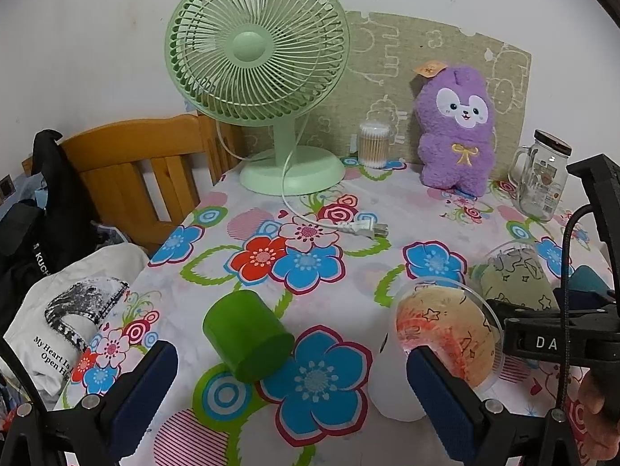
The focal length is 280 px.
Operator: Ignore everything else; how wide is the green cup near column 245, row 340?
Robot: The green cup near column 245, row 340: about 0.066 metres.
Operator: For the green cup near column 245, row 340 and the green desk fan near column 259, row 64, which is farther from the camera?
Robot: The green desk fan lies farther out.
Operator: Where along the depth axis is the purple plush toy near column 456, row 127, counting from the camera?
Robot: I'd estimate 0.320 metres.
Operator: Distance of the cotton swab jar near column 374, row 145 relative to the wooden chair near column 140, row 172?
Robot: The distance is about 0.569 metres.
